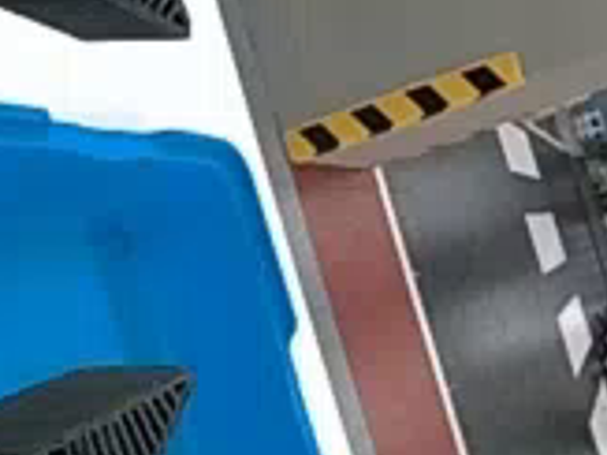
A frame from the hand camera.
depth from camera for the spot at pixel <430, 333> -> I'd estimate 3542 millimetres.
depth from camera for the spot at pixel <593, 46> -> I'd estimate 2248 millimetres.
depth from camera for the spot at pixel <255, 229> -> I'd estimate 494 millimetres.
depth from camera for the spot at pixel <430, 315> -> I'd estimate 3651 millimetres.
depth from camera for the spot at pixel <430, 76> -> I'd estimate 2461 millimetres.
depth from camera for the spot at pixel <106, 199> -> I'd estimate 459 millimetres.
